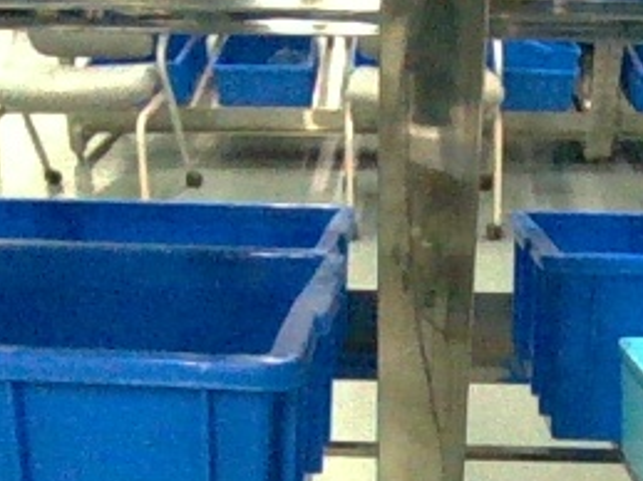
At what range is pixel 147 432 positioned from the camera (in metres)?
0.516

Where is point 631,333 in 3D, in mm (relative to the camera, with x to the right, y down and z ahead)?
(275, 82, 873)

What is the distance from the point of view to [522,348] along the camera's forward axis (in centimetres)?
102.4

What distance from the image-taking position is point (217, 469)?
0.521 meters

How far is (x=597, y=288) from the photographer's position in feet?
2.845

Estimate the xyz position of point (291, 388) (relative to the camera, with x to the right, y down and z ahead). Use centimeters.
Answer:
(-1.5, 7.5, 50.3)

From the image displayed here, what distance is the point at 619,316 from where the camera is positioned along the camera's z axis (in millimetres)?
871

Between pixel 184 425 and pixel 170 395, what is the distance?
1.8cm

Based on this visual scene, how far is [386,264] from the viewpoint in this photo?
15.68 inches

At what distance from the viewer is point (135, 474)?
1.713 feet

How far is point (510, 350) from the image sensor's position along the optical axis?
113.4 centimetres

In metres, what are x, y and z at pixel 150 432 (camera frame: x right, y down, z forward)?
(-0.087, 0.099, 0.516)

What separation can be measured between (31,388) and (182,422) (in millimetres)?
78

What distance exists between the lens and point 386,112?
1.249 feet
